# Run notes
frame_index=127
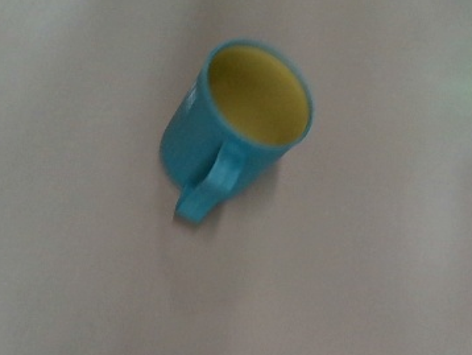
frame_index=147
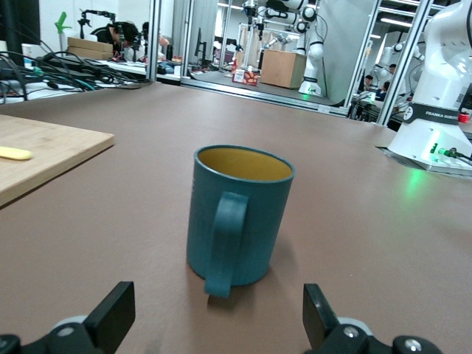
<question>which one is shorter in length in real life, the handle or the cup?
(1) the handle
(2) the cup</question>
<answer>(1) the handle</answer>
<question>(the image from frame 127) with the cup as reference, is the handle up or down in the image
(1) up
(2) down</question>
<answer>(2) down</answer>
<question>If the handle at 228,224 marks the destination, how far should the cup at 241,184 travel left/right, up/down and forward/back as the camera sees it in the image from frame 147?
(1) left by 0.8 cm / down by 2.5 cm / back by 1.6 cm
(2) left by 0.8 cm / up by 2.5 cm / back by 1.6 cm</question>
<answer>(1) left by 0.8 cm / down by 2.5 cm / back by 1.6 cm</answer>
